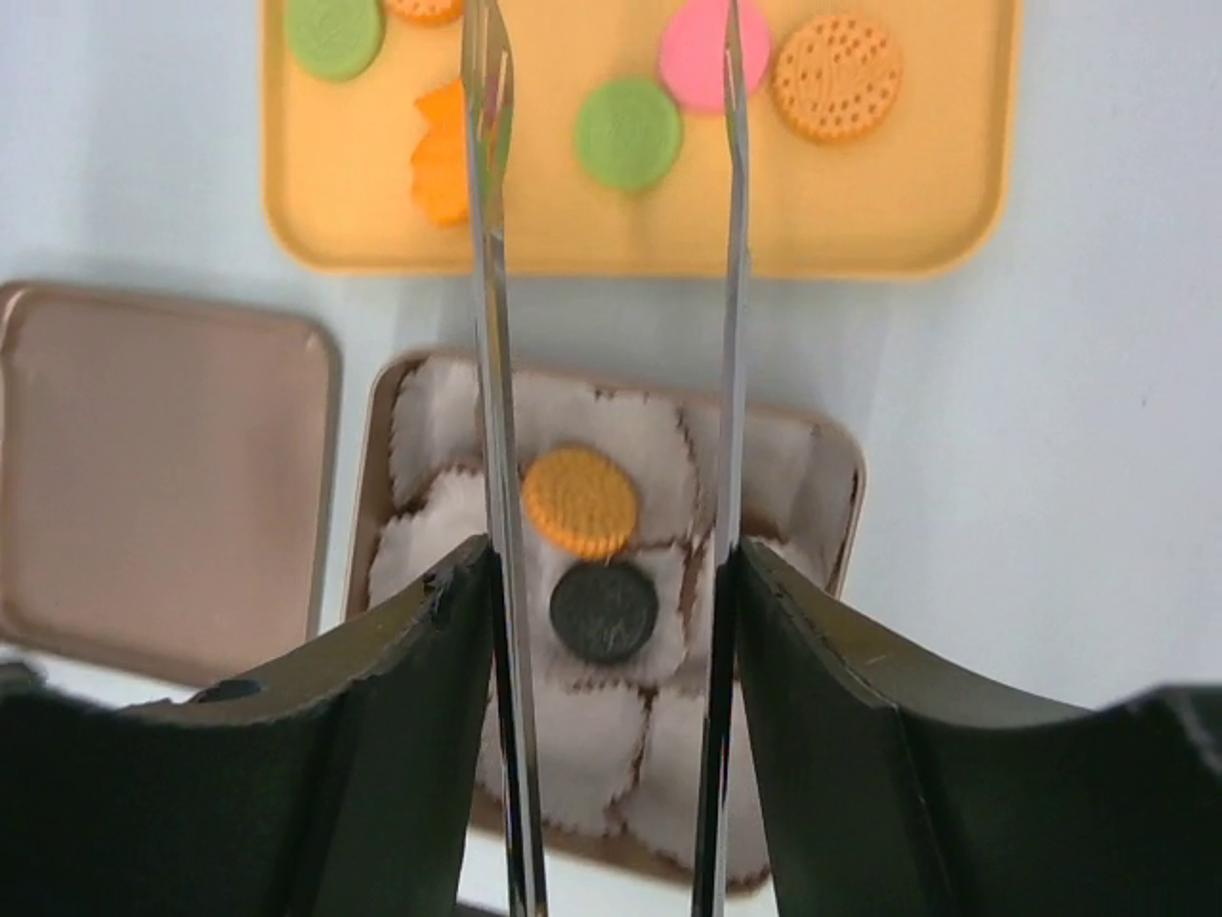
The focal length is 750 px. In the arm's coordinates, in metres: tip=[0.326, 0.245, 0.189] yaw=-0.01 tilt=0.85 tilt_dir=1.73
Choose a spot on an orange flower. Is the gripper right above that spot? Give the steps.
Orange flower: pixel (442, 165)
Spot straight below the gripper: (687, 484)
Error right in the picture ≈ -0.100 m
Error up in the picture ≈ 0.130 m
Picture right, in the arm's axes = (cos(yaw), sin(yaw)) = (cos(-0.01), sin(-0.01)) = (1.000, -0.010)
Picture up, in the arm's axes = (-sin(yaw), cos(yaw)) = (0.010, 1.000)
Move = error right × picture right + error up × picture up = -0.100 × (1.000, -0.010) + 0.130 × (0.010, 1.000) = (-0.099, 0.131) m
Goal = tip + move = (0.326, 0.245) + (-0.099, 0.131) = (0.227, 0.376) m
Length of the move = √((-0.099)² + 0.131²) = 0.164 m
Lined up (within 0.02 m)? 0.164 ≥ 0.02, so no
